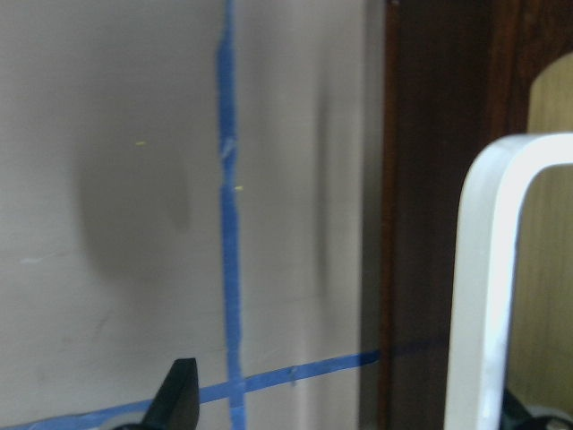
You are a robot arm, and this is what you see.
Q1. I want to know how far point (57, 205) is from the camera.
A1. Point (57, 205) is at a depth of 0.203 m.

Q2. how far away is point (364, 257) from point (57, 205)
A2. The real-world distance between point (57, 205) and point (364, 257) is approximately 0.182 m.

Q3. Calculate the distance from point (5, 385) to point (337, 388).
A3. As the crow flies, point (5, 385) to point (337, 388) is 0.194 m.

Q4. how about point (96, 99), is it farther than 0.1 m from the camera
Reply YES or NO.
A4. YES

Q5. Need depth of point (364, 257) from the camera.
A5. Relative to the camera, point (364, 257) sits at a depth of 0.277 m.

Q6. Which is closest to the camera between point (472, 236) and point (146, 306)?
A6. The nearer to the camera, of point (472, 236) and point (146, 306), is point (472, 236).

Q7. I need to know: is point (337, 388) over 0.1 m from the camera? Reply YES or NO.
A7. YES

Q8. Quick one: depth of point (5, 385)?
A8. Along the camera's viewing axis, point (5, 385) is 0.207 m out.

